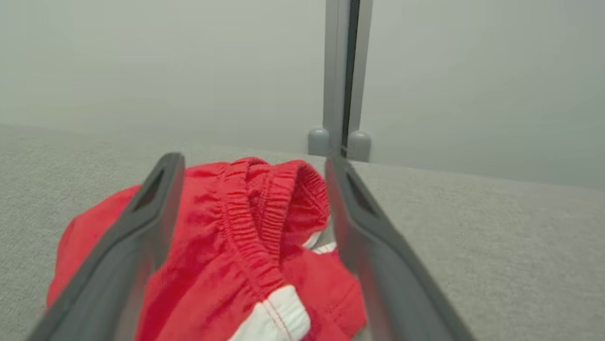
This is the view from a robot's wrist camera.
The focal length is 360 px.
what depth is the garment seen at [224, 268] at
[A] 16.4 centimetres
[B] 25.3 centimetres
A
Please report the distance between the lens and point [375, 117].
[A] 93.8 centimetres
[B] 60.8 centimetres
B
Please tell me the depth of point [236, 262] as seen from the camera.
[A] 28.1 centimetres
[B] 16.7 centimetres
B
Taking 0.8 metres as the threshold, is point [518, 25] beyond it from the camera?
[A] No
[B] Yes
A
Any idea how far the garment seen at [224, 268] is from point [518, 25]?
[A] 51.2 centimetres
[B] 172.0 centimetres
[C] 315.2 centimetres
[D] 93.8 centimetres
A
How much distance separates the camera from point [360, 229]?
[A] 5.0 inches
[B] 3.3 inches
B
